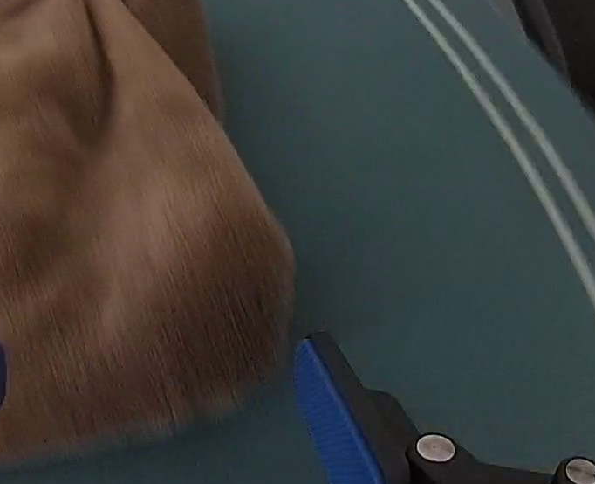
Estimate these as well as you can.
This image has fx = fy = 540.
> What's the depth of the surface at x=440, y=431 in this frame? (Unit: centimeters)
16.5 centimeters
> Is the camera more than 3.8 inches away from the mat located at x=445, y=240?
yep
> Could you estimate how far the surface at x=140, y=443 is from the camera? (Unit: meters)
0.172 meters
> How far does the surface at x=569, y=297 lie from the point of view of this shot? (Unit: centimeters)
18.0 centimeters
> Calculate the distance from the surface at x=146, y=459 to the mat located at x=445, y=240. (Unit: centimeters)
13.3 centimeters
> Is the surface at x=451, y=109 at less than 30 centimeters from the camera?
yep
